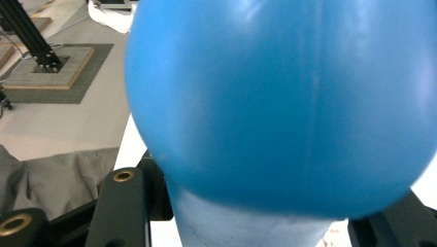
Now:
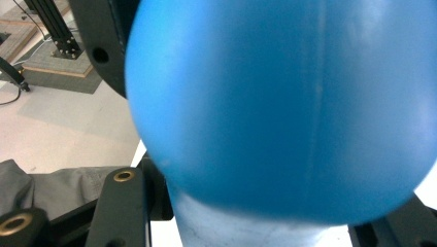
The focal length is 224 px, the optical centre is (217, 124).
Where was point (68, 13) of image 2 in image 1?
[45, 30]
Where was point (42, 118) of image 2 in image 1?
[29, 134]
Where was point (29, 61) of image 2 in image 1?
[9, 80]
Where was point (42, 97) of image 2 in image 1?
[27, 113]
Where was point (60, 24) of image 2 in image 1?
[38, 39]
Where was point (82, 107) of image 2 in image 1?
[70, 118]
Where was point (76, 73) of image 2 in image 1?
[60, 86]
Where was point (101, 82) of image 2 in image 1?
[87, 92]
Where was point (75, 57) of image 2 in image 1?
[57, 70]
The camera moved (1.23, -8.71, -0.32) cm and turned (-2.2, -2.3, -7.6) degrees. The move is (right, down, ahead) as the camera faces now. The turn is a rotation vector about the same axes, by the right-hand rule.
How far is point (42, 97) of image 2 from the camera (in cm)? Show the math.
Same point in image 1: (27, 113)
Lens distortion: small
With the camera's turn undone = (27, 113) rotated by (2.2, 2.3, 7.6) degrees = (45, 81)
Disparity in y = 81 − 97 = -16 px
Pixels from centre = 81 − 124 = -43 px
Depth = (focal length × move down − pixels from centre × move ahead) ÷ disparity = (224 × (-8.71) − (-43) × (-0.32)) ÷ (-16) = (-1951.04 − 13.76) ÷ (-16) = -1964.8 ÷ (-16) = 122.8 cm
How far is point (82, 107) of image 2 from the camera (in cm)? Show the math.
Same point in image 1: (70, 118)
Lens distortion: small
With the camera's turn undone = (70, 118) rotated by (2.2, 2.3, 7.6) degrees = (85, 91)
Disparity in y = 91 − 107 = -16 px
Pixels from centre = 91 − 124 = -33 px
Depth = (focal length × move down − pixels from centre × move ahead) ÷ disparity = (224 × (-8.71) − (-33) × (-0.32)) ÷ (-16) = (-1951.04 − 10.56) ÷ (-16) = -1961.6 ÷ (-16) = 122.6 cm
